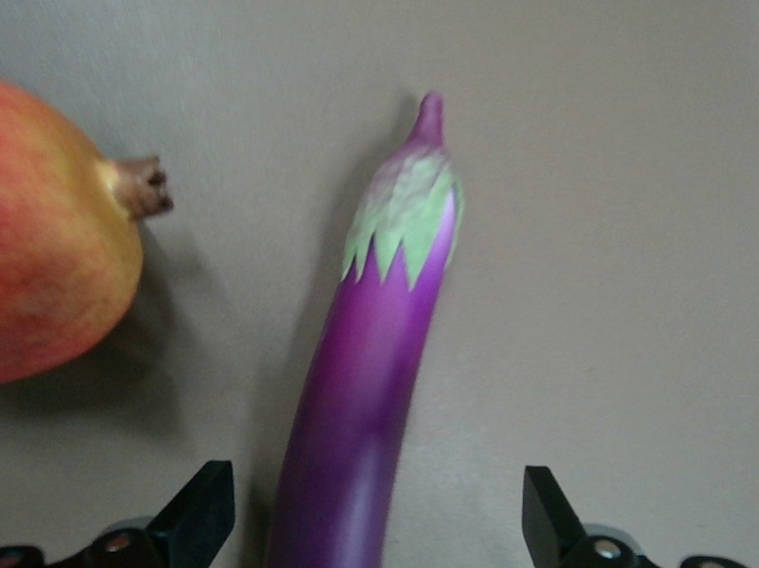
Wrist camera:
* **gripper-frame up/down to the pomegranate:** up: 0.09 meters
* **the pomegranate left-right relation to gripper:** left
